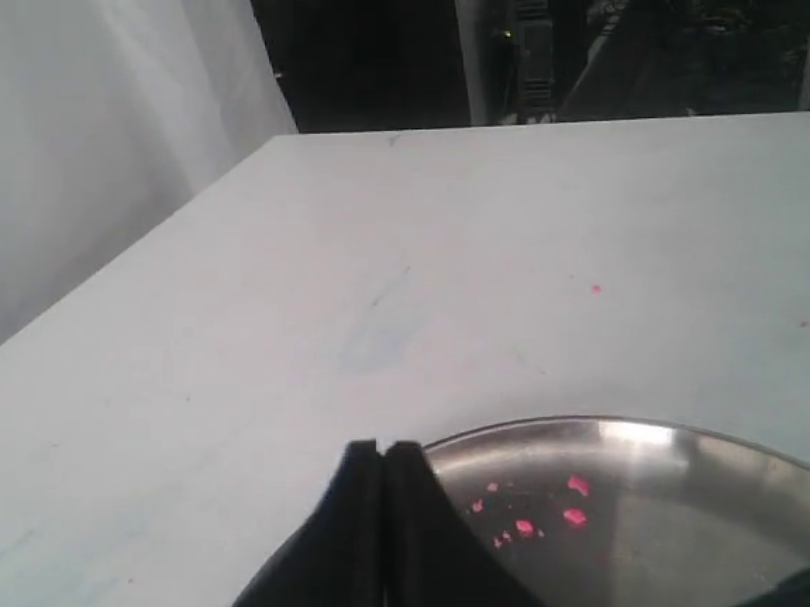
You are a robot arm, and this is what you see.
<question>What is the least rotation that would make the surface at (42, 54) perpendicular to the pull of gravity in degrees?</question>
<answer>87°</answer>
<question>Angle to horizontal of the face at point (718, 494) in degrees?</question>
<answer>31°</answer>
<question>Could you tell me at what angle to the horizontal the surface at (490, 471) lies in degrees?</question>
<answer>21°</answer>
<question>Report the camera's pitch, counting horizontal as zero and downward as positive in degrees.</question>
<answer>33°</answer>
